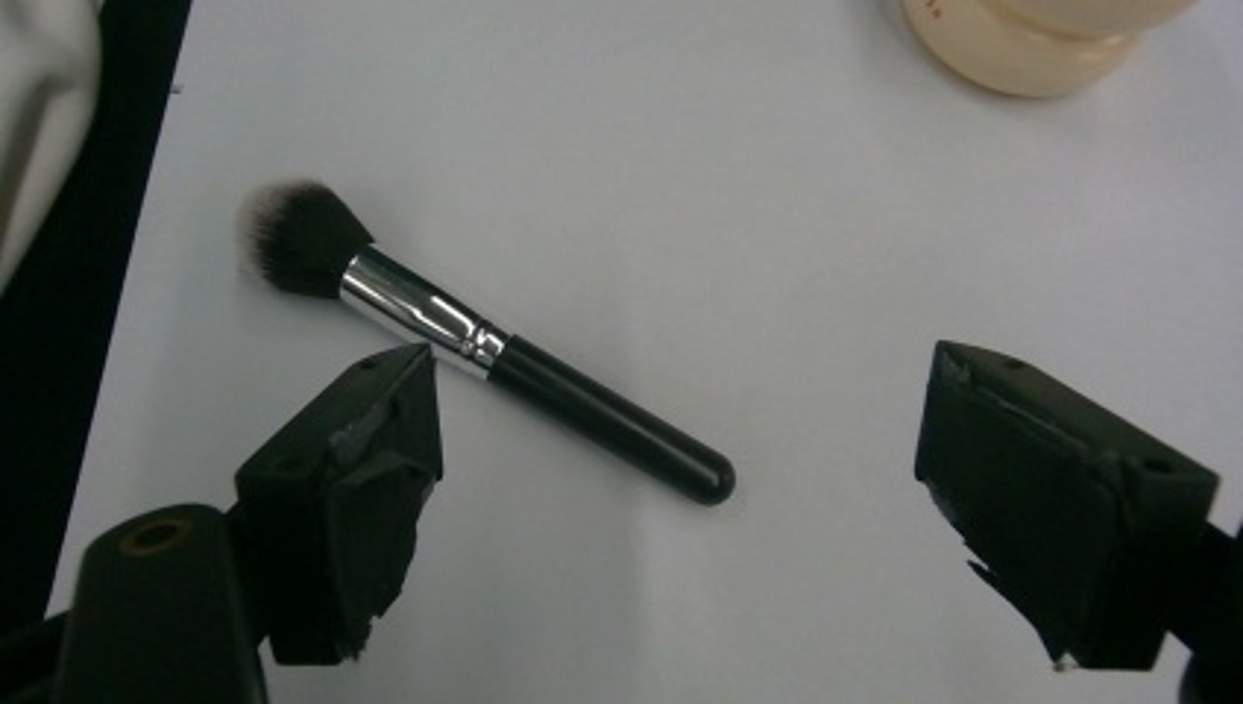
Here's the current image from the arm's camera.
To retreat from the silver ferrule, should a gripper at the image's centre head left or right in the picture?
Right.
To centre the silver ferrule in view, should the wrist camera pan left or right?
Left.
